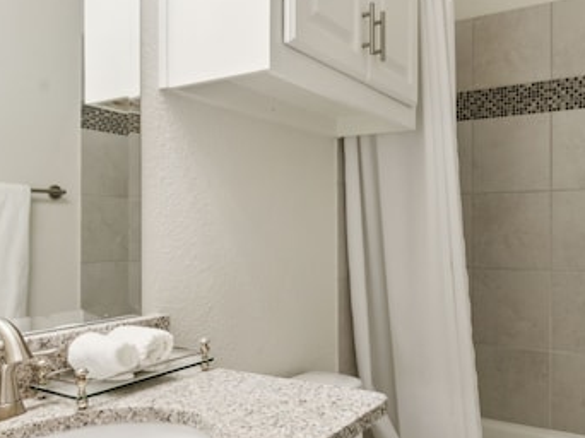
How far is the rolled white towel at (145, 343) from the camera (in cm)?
90.1
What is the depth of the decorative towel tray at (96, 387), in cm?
88.5
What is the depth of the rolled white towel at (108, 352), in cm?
84.3
